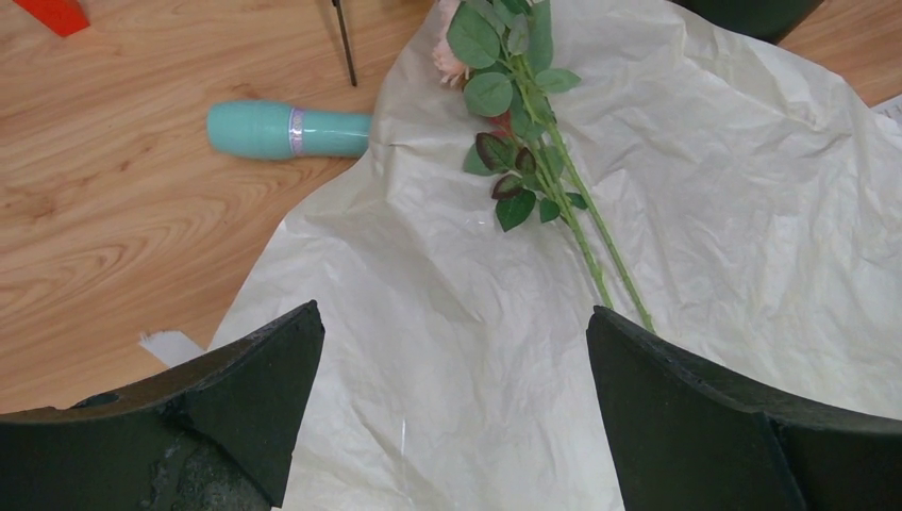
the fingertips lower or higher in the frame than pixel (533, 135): lower
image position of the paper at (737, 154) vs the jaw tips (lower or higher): higher
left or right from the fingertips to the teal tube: left
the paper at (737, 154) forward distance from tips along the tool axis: 0.233 m
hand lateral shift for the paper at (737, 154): 0.237 m right
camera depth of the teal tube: 0.335 m
